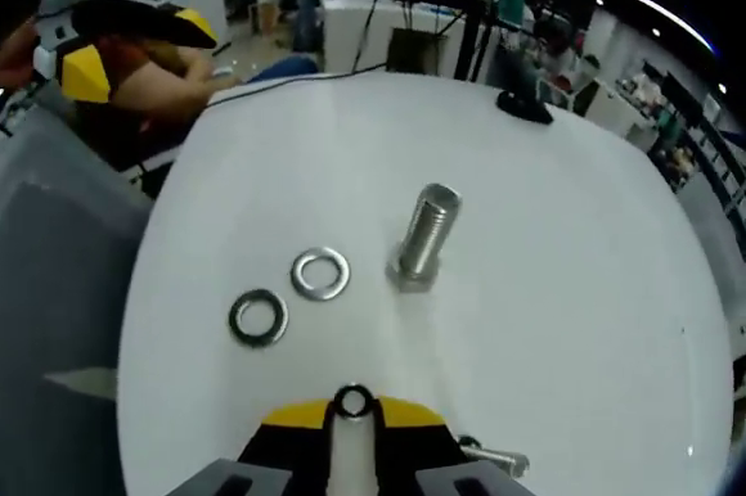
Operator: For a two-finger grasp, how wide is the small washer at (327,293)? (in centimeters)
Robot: around 3.5 centimeters
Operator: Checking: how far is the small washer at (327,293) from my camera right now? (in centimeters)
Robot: around 15.8 centimeters
